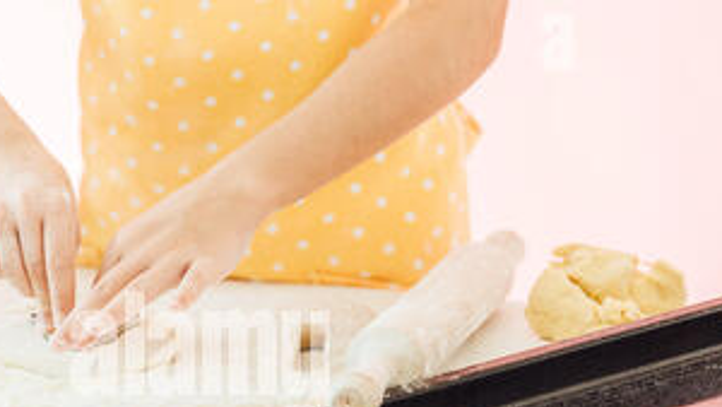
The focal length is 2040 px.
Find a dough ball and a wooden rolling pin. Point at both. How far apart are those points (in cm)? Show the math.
Dough ball: pixel (600, 292), depth: about 161.2 cm
Wooden rolling pin: pixel (427, 326), depth: about 145.3 cm
Difference across the image: about 15.7 cm
Depth difference = 161.2 - 145.3 = 15.9 cm
Total distance = sqrt(difference across the image^2 + depth difference^2) = sqrt(15.7^2 + 15.9^2) = 22.3 cm
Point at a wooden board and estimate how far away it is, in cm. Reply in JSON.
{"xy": [46, 400], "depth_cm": 145.2}
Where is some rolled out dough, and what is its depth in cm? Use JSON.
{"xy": [51, 362], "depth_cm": 151.9}
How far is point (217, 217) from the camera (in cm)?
161.6
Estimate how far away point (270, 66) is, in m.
1.90
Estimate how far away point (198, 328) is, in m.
1.60
